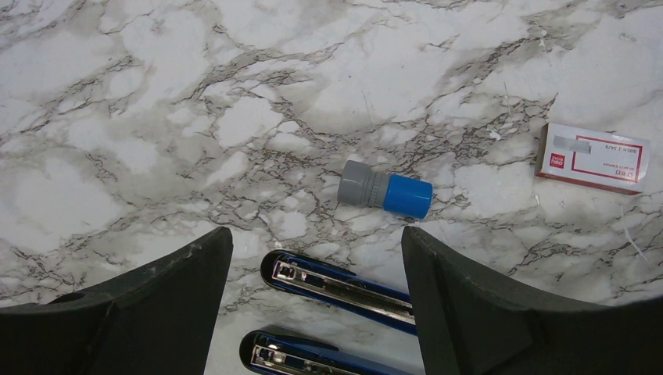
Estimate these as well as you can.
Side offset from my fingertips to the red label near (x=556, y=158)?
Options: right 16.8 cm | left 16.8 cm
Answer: right 16.8 cm
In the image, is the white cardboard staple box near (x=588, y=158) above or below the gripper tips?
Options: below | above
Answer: above
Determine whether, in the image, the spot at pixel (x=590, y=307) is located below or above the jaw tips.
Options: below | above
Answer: below
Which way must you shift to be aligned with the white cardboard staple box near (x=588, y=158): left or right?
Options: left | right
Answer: right
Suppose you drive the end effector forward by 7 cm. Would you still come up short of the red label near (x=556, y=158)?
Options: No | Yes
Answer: Yes
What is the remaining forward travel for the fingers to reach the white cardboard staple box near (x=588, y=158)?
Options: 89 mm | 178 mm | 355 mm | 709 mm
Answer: 89 mm
